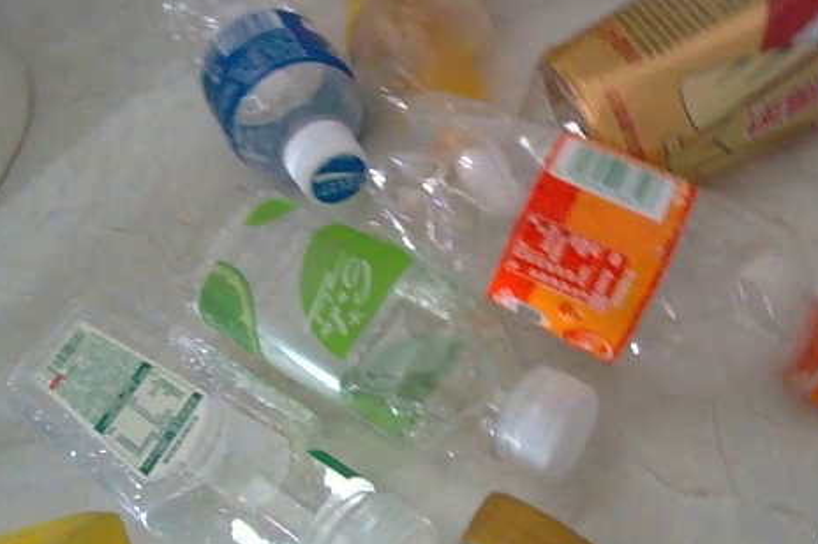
- Does the orange NFC juice bottle need to move down or up in the image so that it reaches the white label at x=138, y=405?
= down
- Is the white label too broad to fit between fingers with a 1.8 centimeters opening? Reply YES or NO.
= YES.
- Toward which side of the frame must the white label be moved to get to the orange NFC juice bottle? Say left or right.
= right
